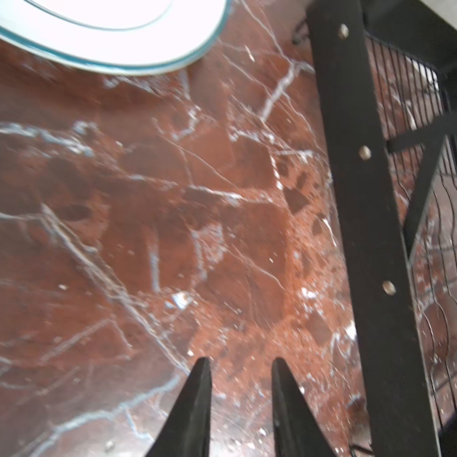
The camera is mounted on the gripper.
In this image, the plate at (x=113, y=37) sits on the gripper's left.
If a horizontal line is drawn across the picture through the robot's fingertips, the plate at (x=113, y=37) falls above it.
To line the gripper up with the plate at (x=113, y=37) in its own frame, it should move 8 centimetres to the left and 12 centimetres up.
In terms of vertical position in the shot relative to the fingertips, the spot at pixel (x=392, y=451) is further down.
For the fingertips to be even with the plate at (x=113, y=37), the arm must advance 13 centimetres.
